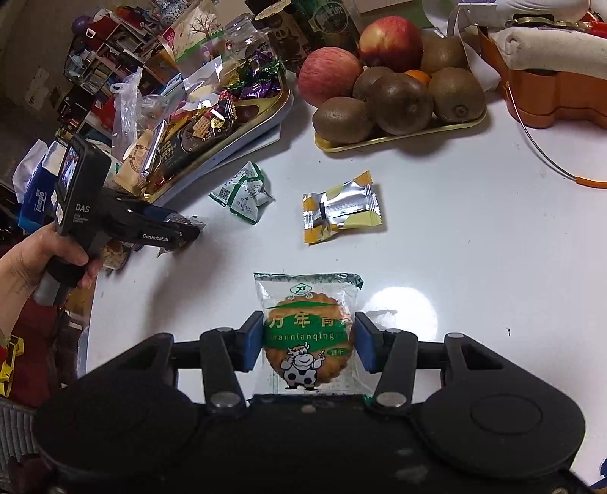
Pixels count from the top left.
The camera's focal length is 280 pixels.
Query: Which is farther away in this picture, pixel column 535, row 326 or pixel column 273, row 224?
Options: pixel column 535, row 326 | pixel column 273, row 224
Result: pixel column 273, row 224
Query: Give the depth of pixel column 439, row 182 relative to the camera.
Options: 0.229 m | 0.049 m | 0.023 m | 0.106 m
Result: 0.229 m
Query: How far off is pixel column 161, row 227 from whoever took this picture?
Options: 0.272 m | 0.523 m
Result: 0.272 m
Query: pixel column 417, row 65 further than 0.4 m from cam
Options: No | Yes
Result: No
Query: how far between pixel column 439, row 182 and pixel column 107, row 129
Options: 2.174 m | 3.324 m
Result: 3.324 m
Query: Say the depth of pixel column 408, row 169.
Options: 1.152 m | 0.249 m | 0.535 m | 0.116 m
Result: 0.249 m
